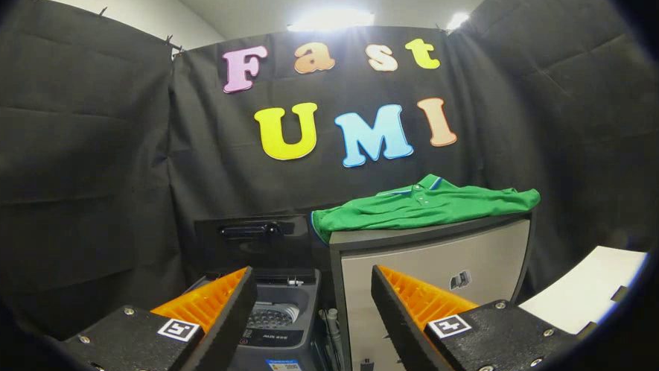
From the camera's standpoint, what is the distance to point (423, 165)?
3.789 feet

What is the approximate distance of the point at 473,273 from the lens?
36.7 centimetres

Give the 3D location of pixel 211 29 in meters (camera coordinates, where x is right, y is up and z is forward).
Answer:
(-1.275, 1.943, 1.907)

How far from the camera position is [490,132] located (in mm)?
1061

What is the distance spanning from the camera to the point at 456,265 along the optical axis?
365 millimetres

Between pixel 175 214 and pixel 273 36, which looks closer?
pixel 175 214

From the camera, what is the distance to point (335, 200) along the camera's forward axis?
1.18m

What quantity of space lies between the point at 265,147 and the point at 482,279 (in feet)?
3.67

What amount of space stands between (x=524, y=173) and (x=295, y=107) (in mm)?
1225

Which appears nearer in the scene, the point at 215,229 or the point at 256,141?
the point at 215,229

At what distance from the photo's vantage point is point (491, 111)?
3.426ft

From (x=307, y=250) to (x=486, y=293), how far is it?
0.48m

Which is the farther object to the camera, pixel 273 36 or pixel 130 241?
pixel 273 36

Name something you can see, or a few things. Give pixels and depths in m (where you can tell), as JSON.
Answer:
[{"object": "green polo shirt", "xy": [426, 204]}, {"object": "grey cabinet", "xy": [480, 260], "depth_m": 0.363}, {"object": "small dark top-loading washing machine", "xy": [285, 345], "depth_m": 0.413}]

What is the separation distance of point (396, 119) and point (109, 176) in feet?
4.55

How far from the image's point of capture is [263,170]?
1177mm

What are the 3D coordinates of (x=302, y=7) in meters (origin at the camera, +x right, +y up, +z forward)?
(-0.256, 2.179, 1.925)

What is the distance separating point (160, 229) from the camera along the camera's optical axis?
900 mm
